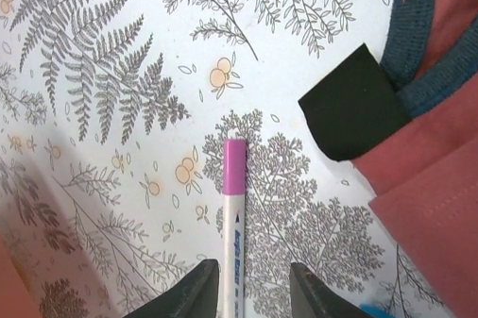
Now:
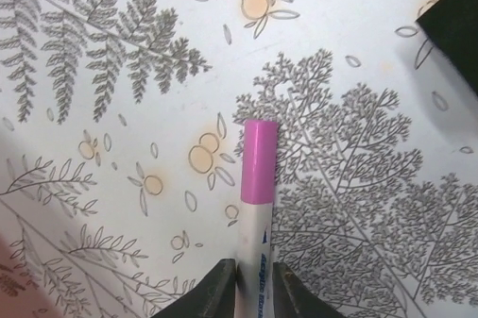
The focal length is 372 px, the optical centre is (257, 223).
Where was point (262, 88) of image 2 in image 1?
[220, 131]
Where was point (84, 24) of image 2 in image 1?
[119, 83]
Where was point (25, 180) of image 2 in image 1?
[79, 178]
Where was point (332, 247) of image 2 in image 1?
[260, 241]
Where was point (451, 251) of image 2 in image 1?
[335, 251]
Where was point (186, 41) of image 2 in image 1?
[177, 98]
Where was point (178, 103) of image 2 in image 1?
[170, 137]
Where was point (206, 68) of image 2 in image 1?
[187, 116]
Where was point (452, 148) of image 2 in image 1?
[336, 180]
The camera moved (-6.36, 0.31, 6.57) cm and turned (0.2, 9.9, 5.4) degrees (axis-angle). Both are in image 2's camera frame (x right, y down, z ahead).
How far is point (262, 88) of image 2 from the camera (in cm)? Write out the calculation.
Same point in image 1: (220, 131)
Lens distortion: small
Without the rotation = (220, 131) rotated by (-0.2, -9.9, -5.4) degrees = (145, 136)
Disparity in x = 145 − 262 = -117 px
Pixels from centre = 145 − 257 = -112 px
Depth = (focal length × move right − pixels from centre × move ahead) ÷ disparity = (372 × (-6.36) − (-112) × 6.57) ÷ (-117) = (-2365.92 − (-735.84)) ÷ (-117) = -1630.08 ÷ (-117) = 13.9 cm
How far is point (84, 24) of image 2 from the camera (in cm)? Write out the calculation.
Same point in image 1: (119, 83)
Lens distortion: small
Without the rotation = (119, 83) rotated by (-0.2, -9.9, -5.4) degrees = (26, 90)
Disparity in y = 90 − 24 = 66 px
Pixels from centre = 90 − 223 = -133 px
Depth = (focal length × move down − pixels from centre × move ahead) ÷ disparity = (372 × 0.31 − (-133) × 6.57) ÷ 66 = (115.32 − (-873.81)) ÷ 66 = 989.13 ÷ 66 = 15.0 cm
